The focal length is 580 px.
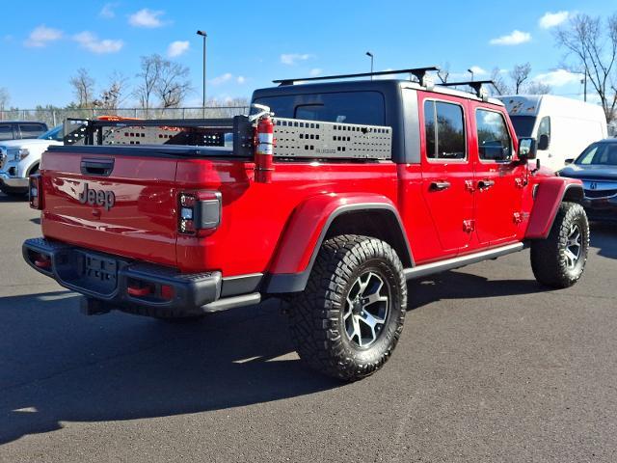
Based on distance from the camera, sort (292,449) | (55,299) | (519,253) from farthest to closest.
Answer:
(519,253), (55,299), (292,449)

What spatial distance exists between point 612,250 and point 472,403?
647 cm

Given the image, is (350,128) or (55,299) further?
(55,299)

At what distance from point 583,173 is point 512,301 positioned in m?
5.61

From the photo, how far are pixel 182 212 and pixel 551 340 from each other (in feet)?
10.5

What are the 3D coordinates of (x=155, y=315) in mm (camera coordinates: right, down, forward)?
(-869, 480, 3275)

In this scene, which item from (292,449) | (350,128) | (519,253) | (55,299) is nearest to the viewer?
(292,449)

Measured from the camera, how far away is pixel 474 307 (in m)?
5.55

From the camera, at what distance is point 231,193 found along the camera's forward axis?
10.2ft

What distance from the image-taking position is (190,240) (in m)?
3.04

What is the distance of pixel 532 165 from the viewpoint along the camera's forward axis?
590 cm

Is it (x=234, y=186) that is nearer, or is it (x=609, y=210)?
(x=234, y=186)

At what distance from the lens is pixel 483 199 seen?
5.01 meters

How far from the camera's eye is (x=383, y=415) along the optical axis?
333 cm

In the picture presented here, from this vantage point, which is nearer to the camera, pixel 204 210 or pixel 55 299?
pixel 204 210

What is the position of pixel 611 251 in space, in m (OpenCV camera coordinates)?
(4.58, 0.30, 8.70)

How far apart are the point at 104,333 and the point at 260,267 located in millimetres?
2019

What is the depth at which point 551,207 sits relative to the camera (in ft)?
19.1

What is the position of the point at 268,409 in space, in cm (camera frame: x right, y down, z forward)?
(-24, 105, 340)

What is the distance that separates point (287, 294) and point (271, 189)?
2.28ft

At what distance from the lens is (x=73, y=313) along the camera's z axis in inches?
203

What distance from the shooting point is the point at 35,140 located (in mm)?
13422

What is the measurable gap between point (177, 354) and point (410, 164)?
2.22m
